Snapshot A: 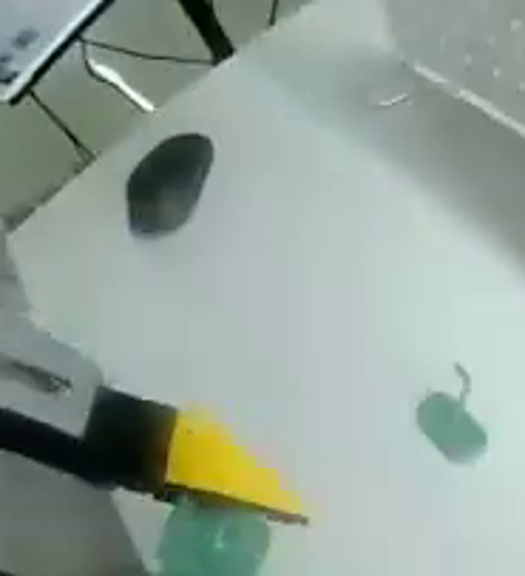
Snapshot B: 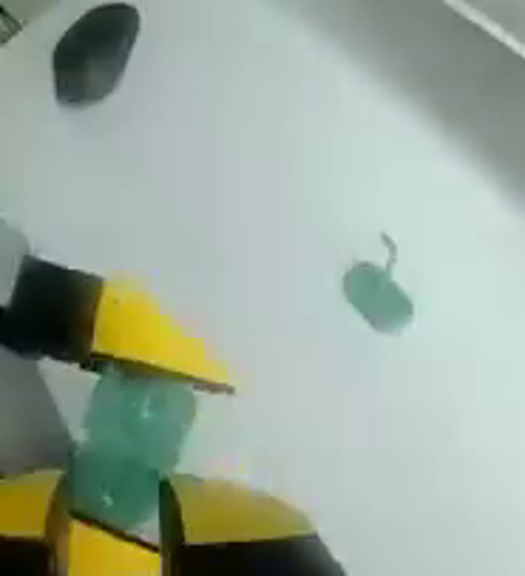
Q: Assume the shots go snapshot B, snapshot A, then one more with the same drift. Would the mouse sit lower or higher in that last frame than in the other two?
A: lower
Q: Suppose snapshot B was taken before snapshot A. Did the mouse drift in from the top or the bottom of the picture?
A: the top
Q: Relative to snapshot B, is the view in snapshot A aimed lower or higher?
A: higher
